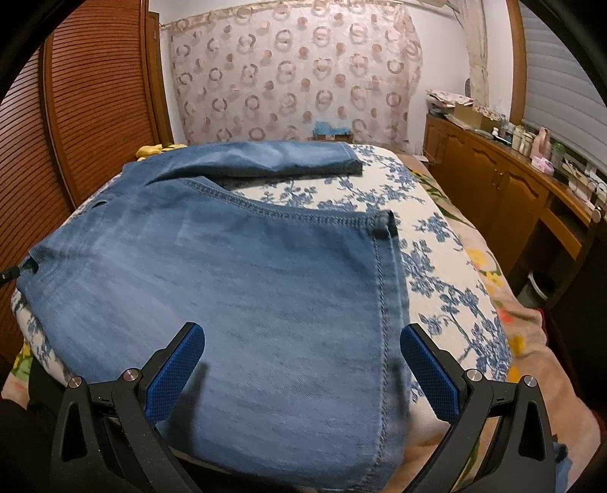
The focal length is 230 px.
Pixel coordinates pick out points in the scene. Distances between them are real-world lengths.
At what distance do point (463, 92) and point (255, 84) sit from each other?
1.902 metres

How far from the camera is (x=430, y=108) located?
1.553m

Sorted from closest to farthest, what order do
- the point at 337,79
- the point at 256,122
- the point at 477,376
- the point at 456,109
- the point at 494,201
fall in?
the point at 477,376 → the point at 494,201 → the point at 456,109 → the point at 337,79 → the point at 256,122

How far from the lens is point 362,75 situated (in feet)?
4.817

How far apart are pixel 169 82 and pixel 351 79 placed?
1.658 metres

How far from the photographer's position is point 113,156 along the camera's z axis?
0.773 meters

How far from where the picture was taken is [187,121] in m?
1.773

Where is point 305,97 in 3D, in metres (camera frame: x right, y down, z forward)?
(0.040, -1.385, 1.656)

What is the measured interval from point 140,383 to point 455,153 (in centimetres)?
195.8

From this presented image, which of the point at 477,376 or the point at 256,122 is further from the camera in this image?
the point at 256,122

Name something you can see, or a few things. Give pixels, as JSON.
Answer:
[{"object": "floral-covered bed", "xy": [448, 273]}]

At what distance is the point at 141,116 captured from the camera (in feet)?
2.925

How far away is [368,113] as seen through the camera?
1.682m

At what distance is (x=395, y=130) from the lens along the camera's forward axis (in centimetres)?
174.0

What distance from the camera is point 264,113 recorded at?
1752 millimetres

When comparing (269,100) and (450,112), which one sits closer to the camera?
(450,112)

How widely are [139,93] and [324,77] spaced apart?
1.434 meters

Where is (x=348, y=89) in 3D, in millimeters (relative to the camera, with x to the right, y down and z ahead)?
(404, -1442, 1576)
